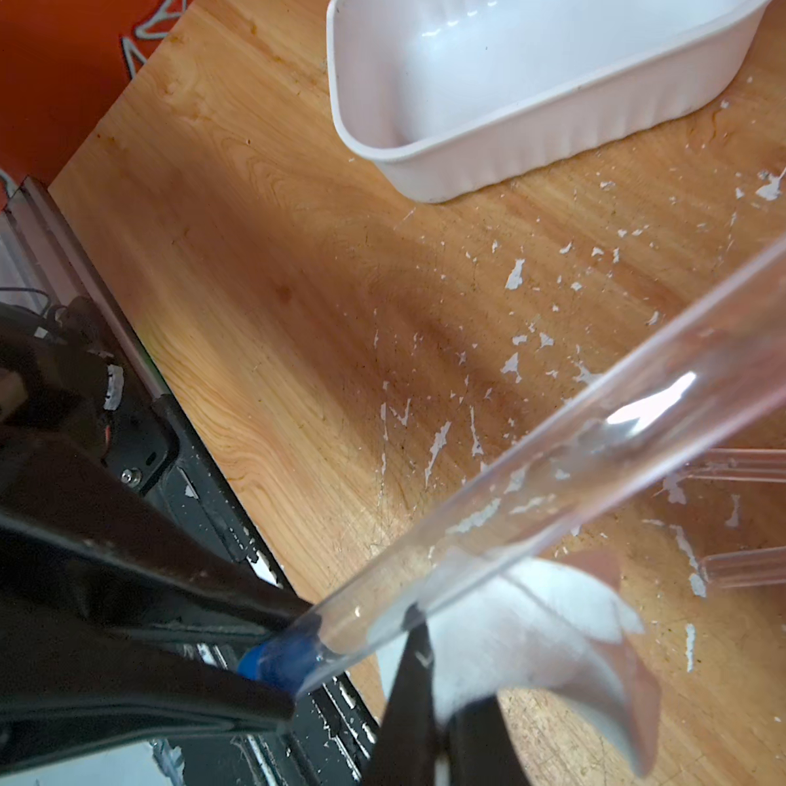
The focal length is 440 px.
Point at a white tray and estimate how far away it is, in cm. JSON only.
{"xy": [471, 88], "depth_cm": 31.5}
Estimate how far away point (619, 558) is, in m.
0.222
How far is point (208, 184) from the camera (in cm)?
39.3
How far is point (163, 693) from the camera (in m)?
0.090
